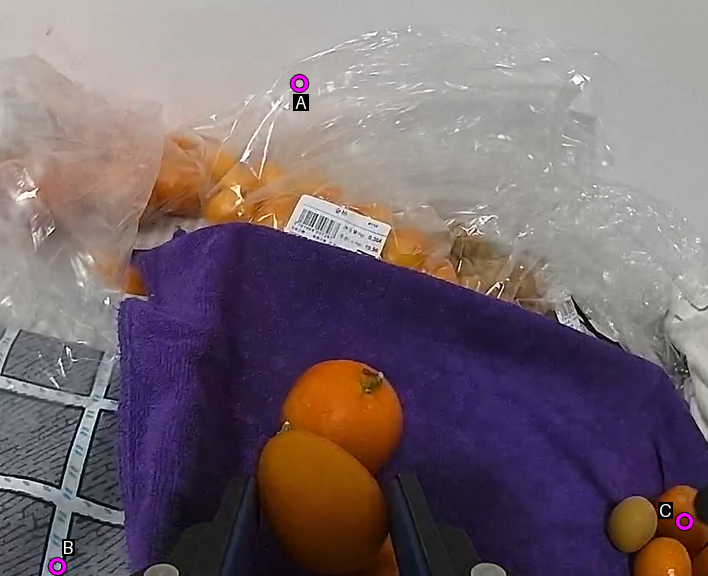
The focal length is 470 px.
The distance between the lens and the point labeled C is 7.2 inches.
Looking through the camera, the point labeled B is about 3.7 inches away.
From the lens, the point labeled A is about 11.2 inches away.
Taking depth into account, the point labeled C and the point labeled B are 11.2 inches apart.
